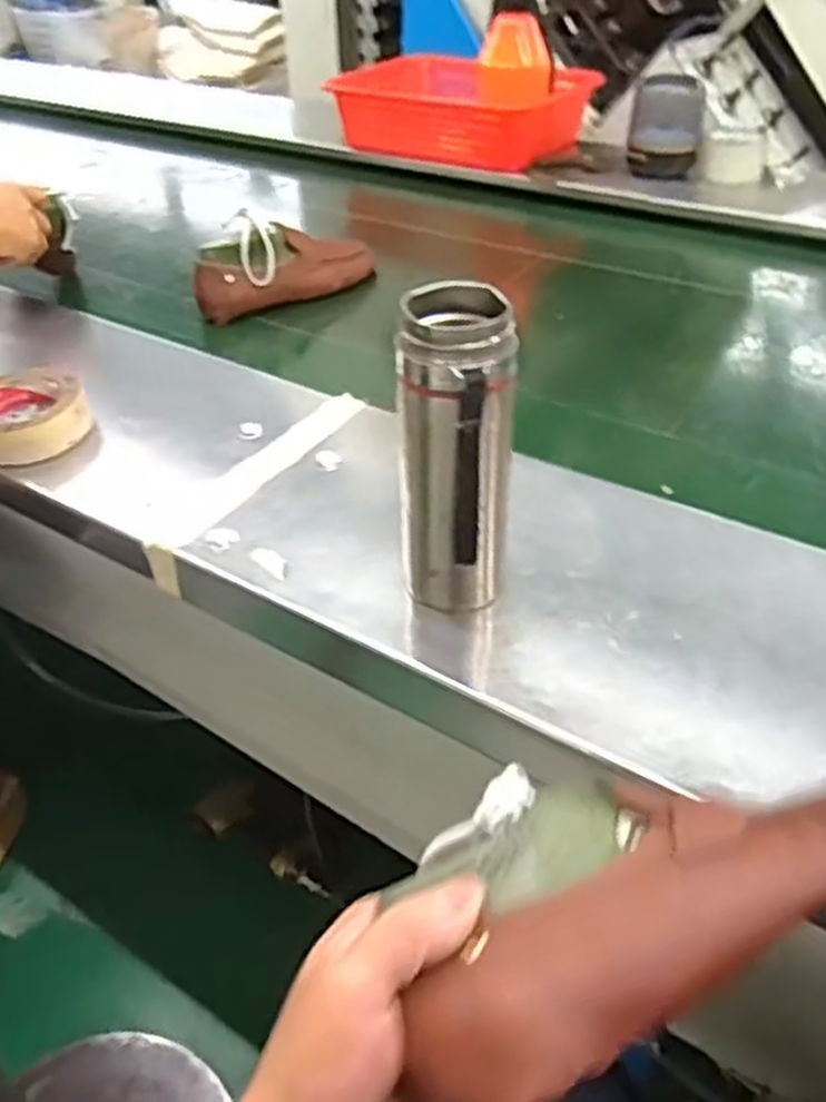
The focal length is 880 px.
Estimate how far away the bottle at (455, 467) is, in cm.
55.1
